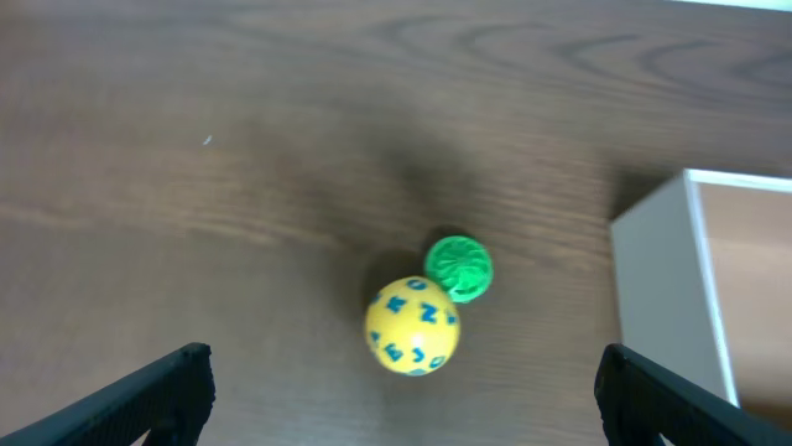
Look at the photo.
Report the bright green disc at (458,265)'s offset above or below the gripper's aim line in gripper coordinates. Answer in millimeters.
92 down
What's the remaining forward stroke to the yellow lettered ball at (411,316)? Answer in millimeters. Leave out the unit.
134
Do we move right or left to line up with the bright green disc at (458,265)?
right
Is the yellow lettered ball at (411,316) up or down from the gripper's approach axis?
down
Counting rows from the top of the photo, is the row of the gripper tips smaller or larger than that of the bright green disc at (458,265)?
larger
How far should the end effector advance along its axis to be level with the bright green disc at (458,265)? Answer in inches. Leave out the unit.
7.5
